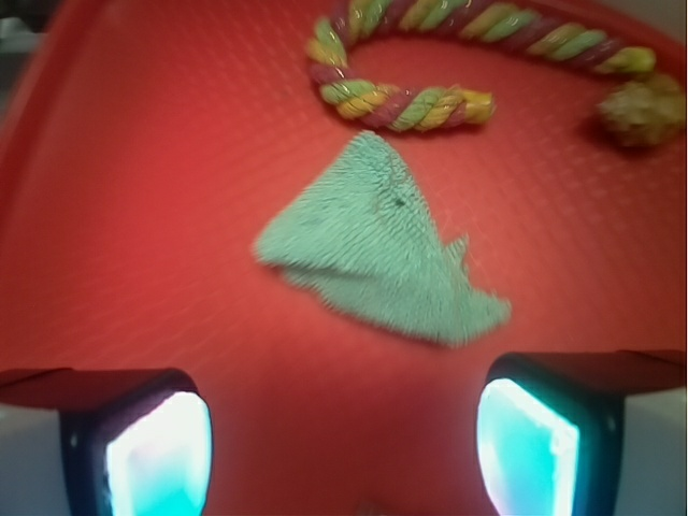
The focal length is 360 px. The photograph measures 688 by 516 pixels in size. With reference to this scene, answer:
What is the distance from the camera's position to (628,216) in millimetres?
140

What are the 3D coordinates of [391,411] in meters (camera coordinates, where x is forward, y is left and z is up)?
(0.141, -0.026, -0.059)

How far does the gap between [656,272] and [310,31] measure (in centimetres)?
19.0

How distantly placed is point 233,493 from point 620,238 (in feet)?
0.638

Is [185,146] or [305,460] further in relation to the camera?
[185,146]

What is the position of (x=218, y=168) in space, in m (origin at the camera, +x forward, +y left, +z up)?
(0.165, 0.051, 0.045)

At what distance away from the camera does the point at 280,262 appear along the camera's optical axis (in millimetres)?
133

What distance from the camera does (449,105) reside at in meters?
0.140

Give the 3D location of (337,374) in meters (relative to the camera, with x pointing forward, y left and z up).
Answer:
(0.146, -0.004, -0.046)

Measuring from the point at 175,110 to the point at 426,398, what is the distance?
17.6cm

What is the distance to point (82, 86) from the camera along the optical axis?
0.182 m

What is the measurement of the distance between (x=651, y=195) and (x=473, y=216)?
79mm

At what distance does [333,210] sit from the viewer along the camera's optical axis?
12.6 cm

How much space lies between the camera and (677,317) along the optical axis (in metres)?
0.132

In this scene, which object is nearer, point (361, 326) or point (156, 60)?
point (361, 326)

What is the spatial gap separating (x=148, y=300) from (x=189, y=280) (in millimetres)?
22

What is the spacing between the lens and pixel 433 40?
0.528 feet

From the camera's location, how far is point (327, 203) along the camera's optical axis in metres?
0.127

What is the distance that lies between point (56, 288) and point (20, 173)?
7.0 centimetres

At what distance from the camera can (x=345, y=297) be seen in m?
0.132
